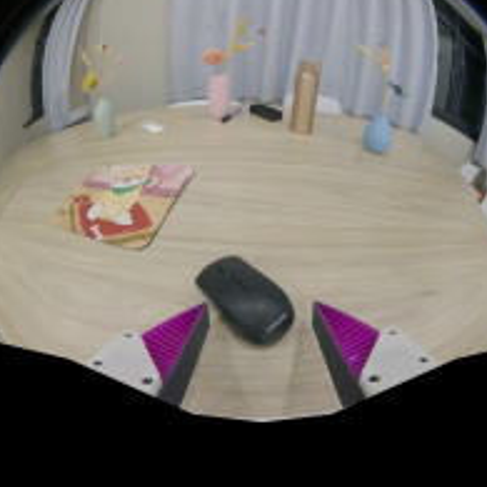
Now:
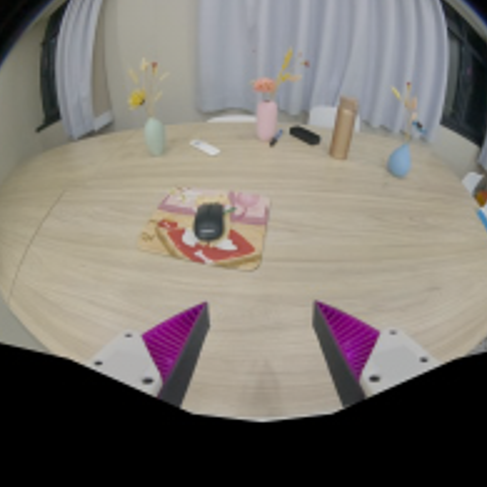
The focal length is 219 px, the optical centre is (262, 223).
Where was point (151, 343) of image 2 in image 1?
on the gripper
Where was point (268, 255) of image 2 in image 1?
[165, 232]
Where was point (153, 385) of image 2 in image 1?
on the gripper
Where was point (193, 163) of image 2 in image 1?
[133, 142]
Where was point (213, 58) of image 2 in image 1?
[184, 47]
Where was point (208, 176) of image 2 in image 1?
[141, 151]
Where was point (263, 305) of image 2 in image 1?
[137, 297]
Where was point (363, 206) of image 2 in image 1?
[322, 178]
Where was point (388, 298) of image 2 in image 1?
[347, 306]
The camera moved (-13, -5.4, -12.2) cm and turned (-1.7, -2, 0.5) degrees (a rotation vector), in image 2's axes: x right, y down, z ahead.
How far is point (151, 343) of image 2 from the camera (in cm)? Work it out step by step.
In image 1: it moves with the camera, so can't triangulate
Depth ≈ 9.2 cm
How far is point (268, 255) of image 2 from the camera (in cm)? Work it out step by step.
In image 1: (165, 232)
Lens distortion: too large to triangulate
Depth ≈ 40.0 cm
